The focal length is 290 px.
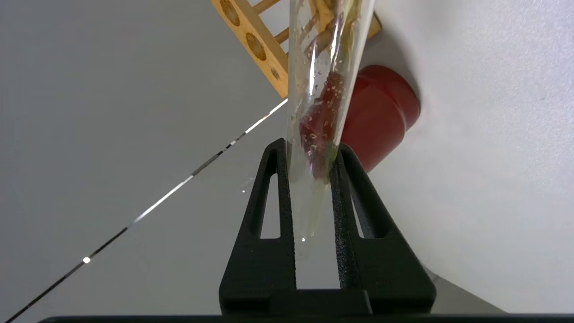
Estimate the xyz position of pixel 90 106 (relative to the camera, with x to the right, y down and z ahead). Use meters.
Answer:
(-0.252, -0.070, 0.365)

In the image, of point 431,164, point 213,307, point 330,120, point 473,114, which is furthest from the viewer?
point 213,307

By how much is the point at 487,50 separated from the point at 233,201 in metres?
0.342

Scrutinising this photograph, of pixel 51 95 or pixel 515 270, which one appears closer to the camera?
pixel 515 270

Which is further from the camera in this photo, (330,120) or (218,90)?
(218,90)

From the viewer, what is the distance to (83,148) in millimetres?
368

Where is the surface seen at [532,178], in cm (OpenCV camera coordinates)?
(17.7, 1.2, 20.9)

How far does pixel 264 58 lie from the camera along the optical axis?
215 mm

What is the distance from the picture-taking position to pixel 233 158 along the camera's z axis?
41.8 centimetres

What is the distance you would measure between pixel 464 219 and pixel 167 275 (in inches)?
15.10

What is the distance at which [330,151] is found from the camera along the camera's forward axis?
0.117 metres

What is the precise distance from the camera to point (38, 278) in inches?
14.50

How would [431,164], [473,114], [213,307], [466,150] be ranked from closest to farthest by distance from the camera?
[473,114], [466,150], [431,164], [213,307]

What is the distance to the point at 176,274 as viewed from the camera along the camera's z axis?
1.338 ft

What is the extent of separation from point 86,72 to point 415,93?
0.384 metres

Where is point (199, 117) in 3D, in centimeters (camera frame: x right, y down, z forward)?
(-12.2, -6.1, 40.1)

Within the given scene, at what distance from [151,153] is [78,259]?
0.168 meters

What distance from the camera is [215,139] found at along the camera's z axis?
409 mm

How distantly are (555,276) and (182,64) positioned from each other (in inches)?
18.37

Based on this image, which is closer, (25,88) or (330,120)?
(330,120)

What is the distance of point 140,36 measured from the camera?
0.373 m

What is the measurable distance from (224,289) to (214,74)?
37.6cm

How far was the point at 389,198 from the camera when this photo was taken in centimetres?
43.5
